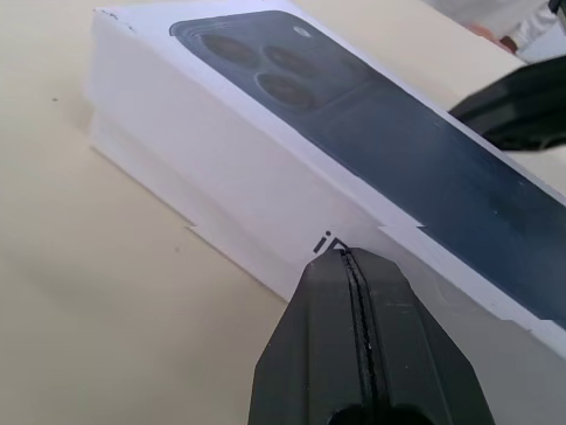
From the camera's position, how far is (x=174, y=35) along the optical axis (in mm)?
119

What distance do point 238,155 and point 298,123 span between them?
0.056ft

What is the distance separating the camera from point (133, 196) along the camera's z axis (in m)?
0.130

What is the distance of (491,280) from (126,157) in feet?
0.328

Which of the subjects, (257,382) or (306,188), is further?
(306,188)

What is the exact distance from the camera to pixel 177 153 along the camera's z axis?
0.116 metres

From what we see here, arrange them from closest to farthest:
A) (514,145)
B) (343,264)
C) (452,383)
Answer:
(452,383), (343,264), (514,145)

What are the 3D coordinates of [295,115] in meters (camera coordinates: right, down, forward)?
(0.003, -0.024, 0.115)

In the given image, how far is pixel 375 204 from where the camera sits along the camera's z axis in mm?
100

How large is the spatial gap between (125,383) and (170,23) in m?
0.090

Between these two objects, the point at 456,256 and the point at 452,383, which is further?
the point at 456,256

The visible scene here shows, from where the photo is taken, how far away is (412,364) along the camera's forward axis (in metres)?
0.060

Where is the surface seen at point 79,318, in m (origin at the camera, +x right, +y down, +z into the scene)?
(-0.043, 0.023, 0.099)

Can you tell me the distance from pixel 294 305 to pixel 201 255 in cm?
5.3

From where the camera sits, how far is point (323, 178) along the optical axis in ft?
0.327

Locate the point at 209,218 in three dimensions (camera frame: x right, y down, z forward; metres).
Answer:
(-0.019, 0.002, 0.122)

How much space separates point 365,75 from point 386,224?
8.8cm

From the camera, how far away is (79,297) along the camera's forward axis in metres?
0.103

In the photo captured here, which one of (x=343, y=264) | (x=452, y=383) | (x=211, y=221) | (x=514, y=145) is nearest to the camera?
(x=452, y=383)

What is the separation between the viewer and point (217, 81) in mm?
111

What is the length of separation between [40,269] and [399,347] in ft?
0.268

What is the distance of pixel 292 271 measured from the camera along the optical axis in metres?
0.118

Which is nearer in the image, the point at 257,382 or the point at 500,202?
the point at 257,382
